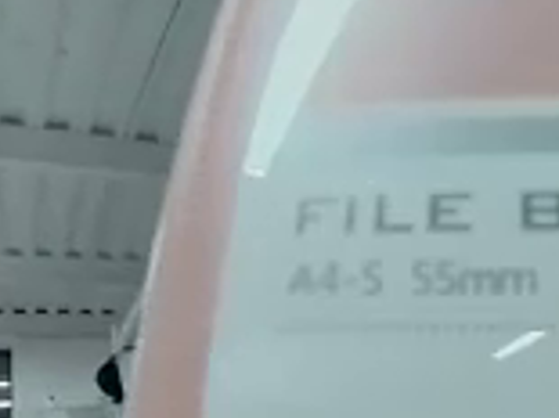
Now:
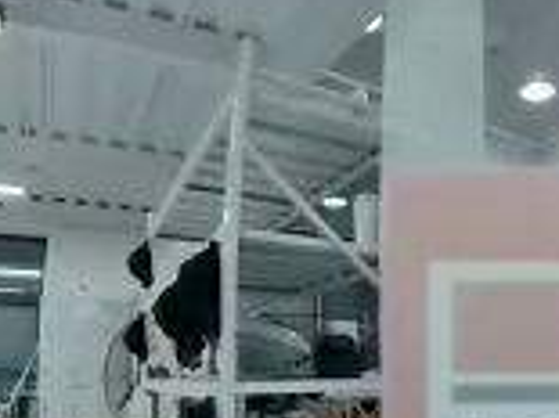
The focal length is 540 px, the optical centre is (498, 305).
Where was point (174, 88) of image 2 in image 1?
[123, 199]
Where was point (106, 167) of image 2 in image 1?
[63, 277]
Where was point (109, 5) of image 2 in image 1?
[50, 127]
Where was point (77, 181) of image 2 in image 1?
[35, 293]
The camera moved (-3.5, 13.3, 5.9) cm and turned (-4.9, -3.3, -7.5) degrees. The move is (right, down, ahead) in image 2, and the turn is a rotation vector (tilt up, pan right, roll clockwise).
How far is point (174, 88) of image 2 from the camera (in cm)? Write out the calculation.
Same point in image 1: (123, 199)
Lens distortion: too large to triangulate
Depth ~ 295.3 cm
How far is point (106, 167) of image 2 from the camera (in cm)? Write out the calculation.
Same point in image 1: (63, 277)
Lens distortion: too large to triangulate
Depth ~ 392.0 cm
